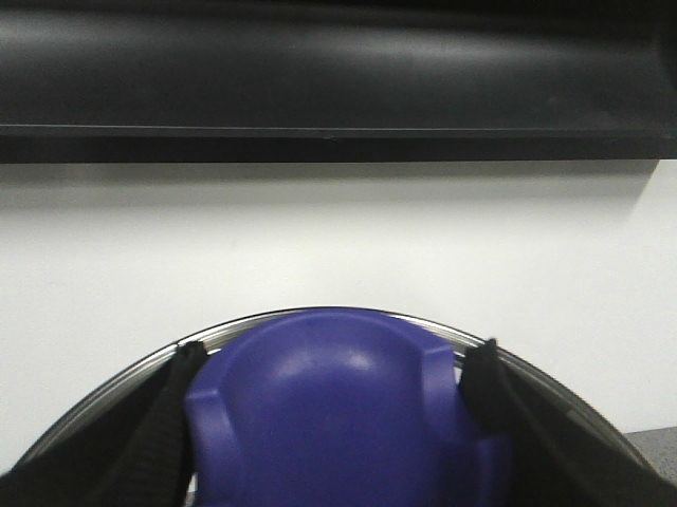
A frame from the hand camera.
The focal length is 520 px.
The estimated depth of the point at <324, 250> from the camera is 424 millimetres.
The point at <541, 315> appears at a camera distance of 482 millimetres.
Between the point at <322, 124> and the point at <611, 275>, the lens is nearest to the point at <322, 124>.
